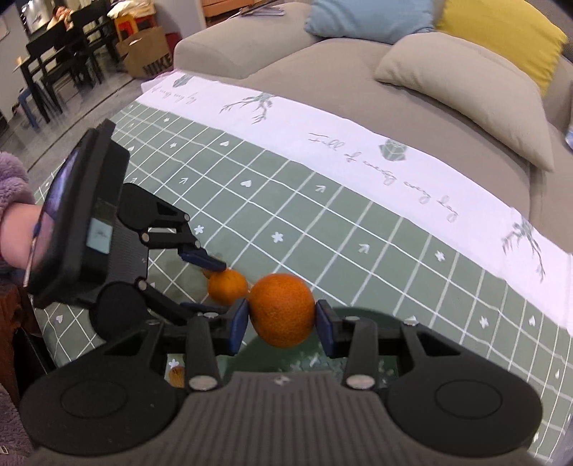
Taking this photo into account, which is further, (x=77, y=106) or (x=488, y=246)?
(x=77, y=106)

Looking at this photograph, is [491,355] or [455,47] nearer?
[491,355]

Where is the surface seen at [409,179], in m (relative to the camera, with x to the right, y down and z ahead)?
(0.191, -0.094, 0.370)

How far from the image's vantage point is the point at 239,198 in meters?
0.370

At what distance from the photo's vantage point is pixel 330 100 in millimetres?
483

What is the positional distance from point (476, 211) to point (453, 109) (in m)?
0.270

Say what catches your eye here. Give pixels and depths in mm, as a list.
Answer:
- grey sofa (358,72): 531 mm

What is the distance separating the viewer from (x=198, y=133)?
459 millimetres

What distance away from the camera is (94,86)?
6.061ft

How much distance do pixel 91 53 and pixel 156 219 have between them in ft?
9.743

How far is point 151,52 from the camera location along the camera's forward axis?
1340 millimetres

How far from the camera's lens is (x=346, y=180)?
37.4 centimetres

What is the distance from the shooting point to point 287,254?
32.2 centimetres

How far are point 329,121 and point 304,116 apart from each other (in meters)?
0.047

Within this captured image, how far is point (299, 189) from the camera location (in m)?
0.370

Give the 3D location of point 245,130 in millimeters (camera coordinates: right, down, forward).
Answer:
(-68, -199, 449)

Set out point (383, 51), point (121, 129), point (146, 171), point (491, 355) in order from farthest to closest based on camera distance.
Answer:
point (383, 51), point (121, 129), point (146, 171), point (491, 355)

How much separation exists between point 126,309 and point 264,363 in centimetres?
12.8
